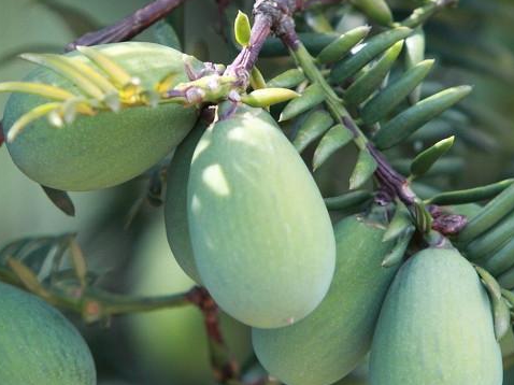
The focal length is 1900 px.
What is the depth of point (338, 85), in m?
0.260
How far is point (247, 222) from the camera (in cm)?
23.4
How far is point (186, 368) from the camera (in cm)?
38.9
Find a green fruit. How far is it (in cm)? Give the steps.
Pixel: (257, 223)
Opposite edges: (232, 116), (285, 325)
Size in the image = sqrt((285 - 232)^2 + (325 - 116)^2) = 216 px
Actual size: about 2.7 cm
Depth = focal length * actual size / size in the image = 1900 * 2.7 / 216 = 23.8 cm
